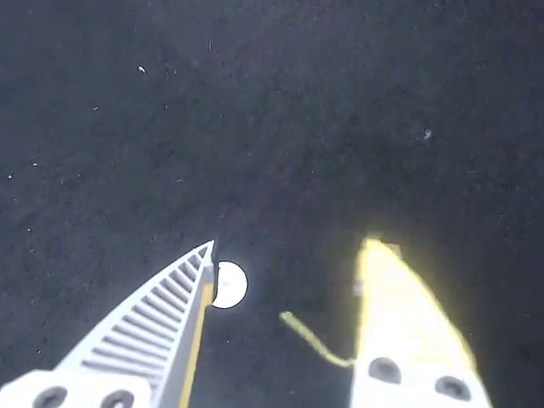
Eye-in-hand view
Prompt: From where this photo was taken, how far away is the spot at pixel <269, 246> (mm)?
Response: approximately 238 millimeters

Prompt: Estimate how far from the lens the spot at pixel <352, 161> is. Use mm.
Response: approximately 252 millimeters

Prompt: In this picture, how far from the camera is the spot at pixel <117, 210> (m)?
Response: approximately 0.247 meters

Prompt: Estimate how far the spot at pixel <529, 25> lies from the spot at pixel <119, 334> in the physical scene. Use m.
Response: approximately 0.346 meters

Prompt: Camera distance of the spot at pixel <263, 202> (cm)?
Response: approximately 24.6 centimeters

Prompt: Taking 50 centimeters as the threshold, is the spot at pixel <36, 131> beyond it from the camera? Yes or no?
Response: no

